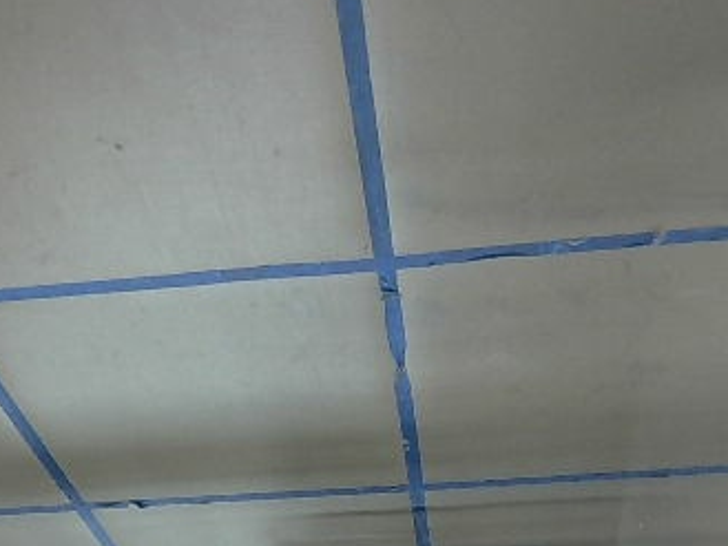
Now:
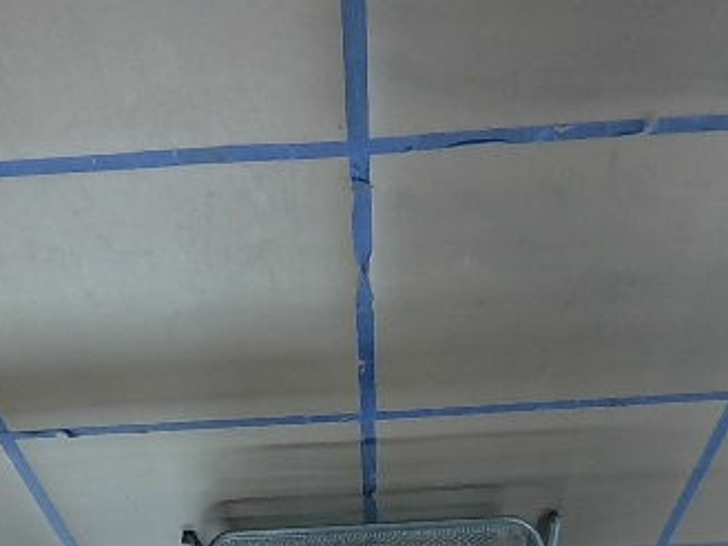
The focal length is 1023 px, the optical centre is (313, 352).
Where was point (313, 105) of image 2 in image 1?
[339, 230]
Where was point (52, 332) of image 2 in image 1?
[118, 421]
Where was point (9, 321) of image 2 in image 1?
[80, 412]
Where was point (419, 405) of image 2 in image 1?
[464, 478]
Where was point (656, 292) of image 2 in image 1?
[684, 378]
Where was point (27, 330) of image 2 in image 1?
[96, 419]
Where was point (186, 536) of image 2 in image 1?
out of view
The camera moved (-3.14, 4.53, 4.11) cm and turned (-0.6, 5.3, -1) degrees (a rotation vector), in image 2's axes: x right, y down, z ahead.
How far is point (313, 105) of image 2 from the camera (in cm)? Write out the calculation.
Same point in image 1: (339, 230)
Lens distortion: small
With the camera's turn undone = (339, 230) rotated by (0.6, -5.3, 1) degrees = (246, 219)
Shift in y = 219 - 105 = 114 px
Pixels from centre = 219 - 352 = -133 px
Depth = (focal length · move down - pixels from centre · move ahead) / shift = (1023 · 4.53 - (-133) · 4.11) / 114 = (4634.19 - (-546.63)) / 114 = 5180.82 / 114 = 45.4 cm
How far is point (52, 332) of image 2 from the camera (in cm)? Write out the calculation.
Same point in image 1: (118, 421)
Lens distortion: small
With the camera's turn undone = (118, 421) rotated by (0.6, -5.3, 1) degrees = (17, 407)
Shift in y = 407 - 332 = 75 px
Pixels from centre = 407 - 352 = 55 px
Depth = (focal length · move down - pixels from centre · move ahead) / shift = (1023 · 4.53 - 55 · 4.11) / 75 = (4634.19 - 226.05) / 75 = 4408.14 / 75 = 58.8 cm
